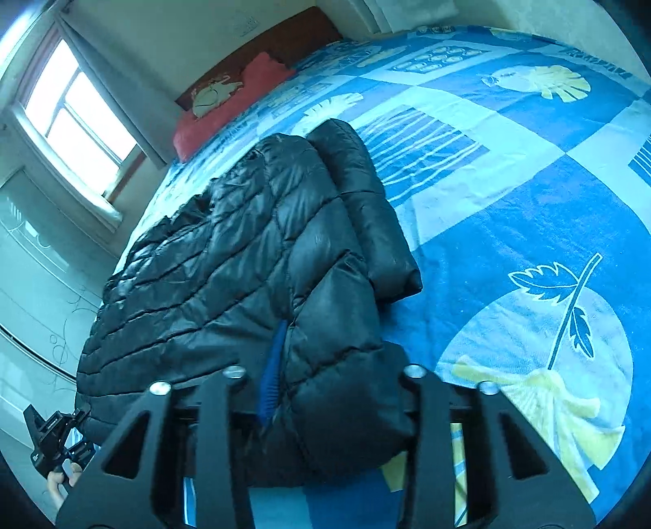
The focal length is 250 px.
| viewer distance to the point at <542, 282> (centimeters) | 9 |
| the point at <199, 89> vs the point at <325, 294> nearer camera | point at <325, 294> |
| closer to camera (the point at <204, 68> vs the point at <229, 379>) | point at <229, 379> |
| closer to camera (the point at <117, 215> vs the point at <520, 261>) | point at <520, 261> |
